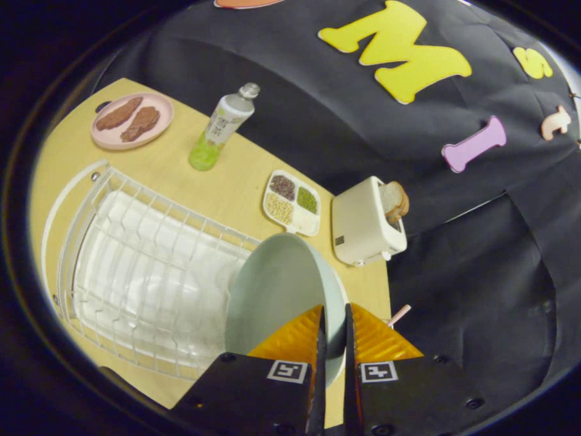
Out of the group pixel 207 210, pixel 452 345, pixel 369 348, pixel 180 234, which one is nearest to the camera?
pixel 369 348

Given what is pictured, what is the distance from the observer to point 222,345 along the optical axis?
24.9 centimetres

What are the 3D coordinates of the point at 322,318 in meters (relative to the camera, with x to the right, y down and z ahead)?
(0.017, 0.072, 0.115)

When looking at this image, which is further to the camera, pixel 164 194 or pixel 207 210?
pixel 207 210

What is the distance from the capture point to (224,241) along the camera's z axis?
0.36 meters

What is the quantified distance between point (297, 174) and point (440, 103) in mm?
536

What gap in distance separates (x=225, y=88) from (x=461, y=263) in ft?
3.86

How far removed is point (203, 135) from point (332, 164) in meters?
0.46

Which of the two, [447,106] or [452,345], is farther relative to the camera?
[452,345]

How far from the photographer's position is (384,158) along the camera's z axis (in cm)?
61.8

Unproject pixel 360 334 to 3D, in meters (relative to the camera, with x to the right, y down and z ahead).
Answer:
(0.034, 0.072, 0.089)

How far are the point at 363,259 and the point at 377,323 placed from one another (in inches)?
17.21

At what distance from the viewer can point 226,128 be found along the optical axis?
12.17 inches

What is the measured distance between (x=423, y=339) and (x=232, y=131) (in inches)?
42.50

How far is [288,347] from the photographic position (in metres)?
0.08

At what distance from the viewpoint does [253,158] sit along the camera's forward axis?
0.57 m

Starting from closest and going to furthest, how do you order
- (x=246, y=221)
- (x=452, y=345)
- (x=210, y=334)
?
(x=210, y=334), (x=246, y=221), (x=452, y=345)

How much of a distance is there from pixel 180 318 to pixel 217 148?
0.34 metres

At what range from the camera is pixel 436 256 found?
2.596 feet

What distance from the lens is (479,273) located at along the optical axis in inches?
22.45

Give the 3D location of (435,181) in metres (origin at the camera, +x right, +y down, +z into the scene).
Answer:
(0.560, -0.178, 0.659)

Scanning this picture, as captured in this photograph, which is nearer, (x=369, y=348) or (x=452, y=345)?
(x=369, y=348)

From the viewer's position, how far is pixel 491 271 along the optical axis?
52.3cm
